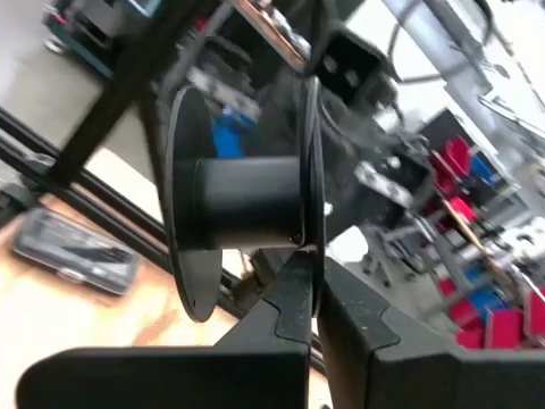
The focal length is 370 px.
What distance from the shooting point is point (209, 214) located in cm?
11.9

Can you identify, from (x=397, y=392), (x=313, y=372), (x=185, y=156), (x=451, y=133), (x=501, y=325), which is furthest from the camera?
(x=451, y=133)

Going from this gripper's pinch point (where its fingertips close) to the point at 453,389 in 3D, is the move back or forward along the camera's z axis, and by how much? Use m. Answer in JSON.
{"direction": "back", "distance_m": 0.071}

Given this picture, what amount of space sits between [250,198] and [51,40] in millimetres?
2588

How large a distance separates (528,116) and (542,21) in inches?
42.42

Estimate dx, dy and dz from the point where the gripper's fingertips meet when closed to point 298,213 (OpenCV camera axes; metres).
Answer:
(-0.005, -0.016, 0.006)

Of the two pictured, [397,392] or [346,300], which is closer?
[397,392]

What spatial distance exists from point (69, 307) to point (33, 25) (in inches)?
93.90

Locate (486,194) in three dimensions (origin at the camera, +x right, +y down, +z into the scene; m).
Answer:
(2.478, -0.112, 4.175)

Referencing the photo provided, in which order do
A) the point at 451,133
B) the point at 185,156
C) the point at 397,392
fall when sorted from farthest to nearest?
the point at 451,133, the point at 185,156, the point at 397,392

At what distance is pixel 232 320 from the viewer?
64.9 centimetres

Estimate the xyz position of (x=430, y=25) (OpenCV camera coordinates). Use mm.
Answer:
(1880, -2122, 4295)

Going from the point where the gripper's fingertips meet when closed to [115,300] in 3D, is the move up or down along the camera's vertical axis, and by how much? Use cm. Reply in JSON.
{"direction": "down", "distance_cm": 11.3}

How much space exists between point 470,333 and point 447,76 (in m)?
3.129

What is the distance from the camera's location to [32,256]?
17.46 inches

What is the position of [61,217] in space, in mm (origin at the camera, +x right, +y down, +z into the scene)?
(-287, 18, 503)

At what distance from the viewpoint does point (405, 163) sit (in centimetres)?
25.2

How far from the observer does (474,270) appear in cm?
341.6

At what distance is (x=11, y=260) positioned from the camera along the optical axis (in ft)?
1.443

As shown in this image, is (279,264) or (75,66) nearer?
(279,264)

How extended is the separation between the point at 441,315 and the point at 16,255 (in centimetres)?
365.4

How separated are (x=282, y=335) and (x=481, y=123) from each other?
5294 millimetres

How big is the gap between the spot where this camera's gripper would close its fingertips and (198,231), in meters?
0.039

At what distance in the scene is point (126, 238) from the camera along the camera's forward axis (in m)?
0.580

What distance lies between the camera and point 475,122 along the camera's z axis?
179.81 inches

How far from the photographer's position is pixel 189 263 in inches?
4.36

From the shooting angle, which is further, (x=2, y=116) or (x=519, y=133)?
(x=519, y=133)
